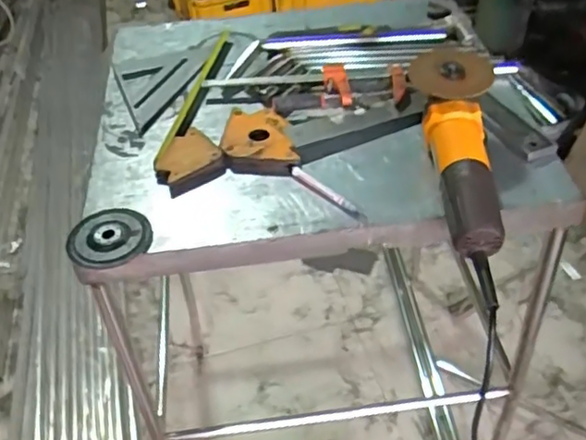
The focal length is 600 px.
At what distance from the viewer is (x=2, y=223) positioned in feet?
6.170

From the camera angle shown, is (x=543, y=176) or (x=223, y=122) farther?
(x=223, y=122)

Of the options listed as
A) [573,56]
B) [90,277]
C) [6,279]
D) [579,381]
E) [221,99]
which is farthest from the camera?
[573,56]

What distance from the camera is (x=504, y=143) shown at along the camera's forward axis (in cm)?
77.3

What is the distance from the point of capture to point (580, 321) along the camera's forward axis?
1523 mm

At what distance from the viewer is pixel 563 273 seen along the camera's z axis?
1.633m

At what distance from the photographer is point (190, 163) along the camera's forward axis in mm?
753

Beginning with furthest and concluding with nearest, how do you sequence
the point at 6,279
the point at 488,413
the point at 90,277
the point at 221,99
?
the point at 6,279, the point at 488,413, the point at 221,99, the point at 90,277

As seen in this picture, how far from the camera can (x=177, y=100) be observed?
0.874 m

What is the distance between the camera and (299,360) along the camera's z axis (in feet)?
4.972

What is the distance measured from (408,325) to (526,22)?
1253mm

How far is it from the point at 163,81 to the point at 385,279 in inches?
37.47

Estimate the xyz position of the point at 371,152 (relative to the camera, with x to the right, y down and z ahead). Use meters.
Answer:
(0.101, -0.087, 0.784)

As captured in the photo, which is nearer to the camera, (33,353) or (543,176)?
(543,176)

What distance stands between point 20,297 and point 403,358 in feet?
3.462

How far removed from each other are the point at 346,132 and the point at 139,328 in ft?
3.259

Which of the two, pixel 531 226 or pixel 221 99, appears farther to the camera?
pixel 221 99

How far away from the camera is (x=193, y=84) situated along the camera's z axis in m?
0.896

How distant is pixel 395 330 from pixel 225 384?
446 millimetres

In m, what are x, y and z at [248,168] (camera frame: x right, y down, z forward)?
(-0.057, -0.065, 0.768)

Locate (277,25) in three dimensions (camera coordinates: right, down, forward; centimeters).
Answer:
(-2.5, -32.1, 99.6)

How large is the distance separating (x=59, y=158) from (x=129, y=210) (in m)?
1.418

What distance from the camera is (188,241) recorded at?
69.0 centimetres
